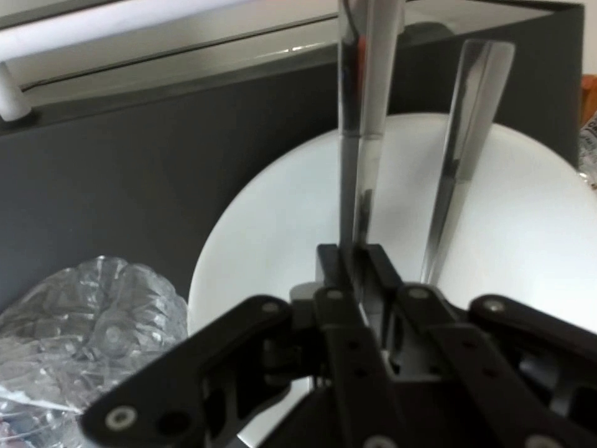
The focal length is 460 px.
<question>Let me know how far beyond the spot at pixel (x=588, y=244) the spot at pixel (x=586, y=107) sits along the viewing direction. In centimetres, please. Digits only.</question>
<answer>12.4</answer>
<question>Determine whether the spot at pixel (x=279, y=323) or the silver fork at (x=359, y=129) is closer to the camera.</question>
<answer>spot at pixel (x=279, y=323)</answer>
<question>Estimate how far from the lens the spot at pixel (x=509, y=88) is. In centimetres, please. Digits only.</question>
<answer>17.4</answer>
